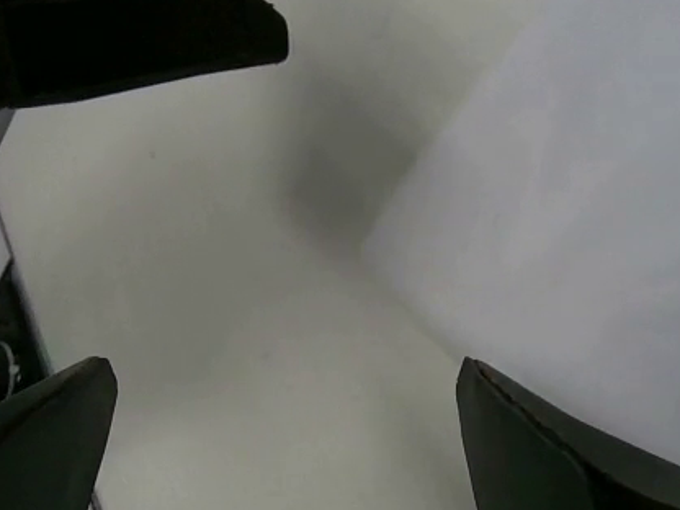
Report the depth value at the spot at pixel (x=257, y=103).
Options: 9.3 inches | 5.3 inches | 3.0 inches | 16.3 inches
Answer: 16.3 inches
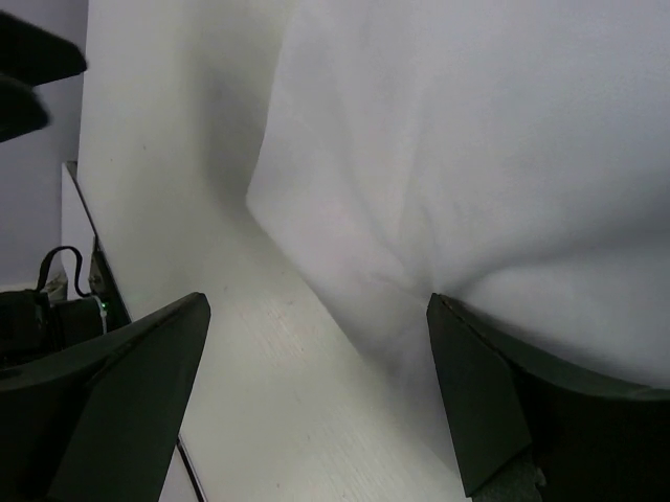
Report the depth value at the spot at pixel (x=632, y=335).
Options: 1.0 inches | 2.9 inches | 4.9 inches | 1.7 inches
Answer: 4.9 inches
